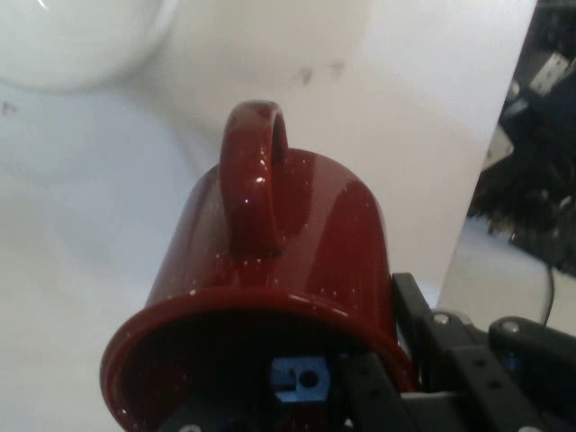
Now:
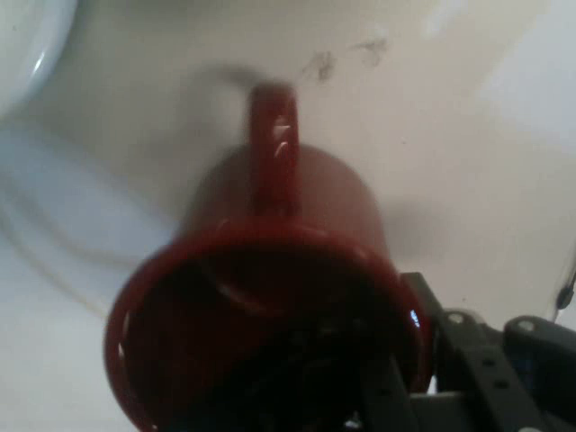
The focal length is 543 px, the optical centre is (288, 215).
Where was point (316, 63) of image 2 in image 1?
[301, 73]
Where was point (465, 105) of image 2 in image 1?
[394, 106]
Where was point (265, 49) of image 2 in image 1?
[270, 63]
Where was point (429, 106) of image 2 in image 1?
[371, 105]
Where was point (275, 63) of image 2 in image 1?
[276, 72]
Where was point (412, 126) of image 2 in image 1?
[361, 118]
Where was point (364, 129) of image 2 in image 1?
[330, 118]
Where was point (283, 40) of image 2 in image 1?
[282, 58]
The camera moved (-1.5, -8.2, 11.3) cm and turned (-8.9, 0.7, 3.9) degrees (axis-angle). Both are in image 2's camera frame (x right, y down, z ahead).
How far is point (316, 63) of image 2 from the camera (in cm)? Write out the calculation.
Same point in image 1: (301, 73)
Lens distortion: small
Corrected for the turn = (301, 73) rotated by (8.9, -0.7, -3.9) degrees = (282, -22)
Parallax in y = -22 - 63 = -85 px
Pixels from centre = -22 - 215 = -237 px
Depth = (focal length × move down - pixels from centre × move ahead) / parallax = (543 × (-8.2) - (-237) × 11.3) / (-85) = (-4452.6 - (-2678.1)) / (-85) = -1774.5 / (-85) = 20.9 cm
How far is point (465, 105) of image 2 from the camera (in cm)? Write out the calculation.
Same point in image 1: (394, 106)
Lens distortion: small
Corrected for the turn = (394, 106) rotated by (8.9, -0.7, -3.9) degrees = (381, 8)
Parallax in y = 8 - 105 = -97 px
Pixels from centre = 8 - 215 = -207 px
Depth = (focal length × move down - pixels from centre × move ahead) / parallax = (543 × (-8.2) - (-207) × 11.3) / (-97) = (-4452.6 - (-2339.1)) / (-97) = -2113.5 / (-97) = 21.8 cm
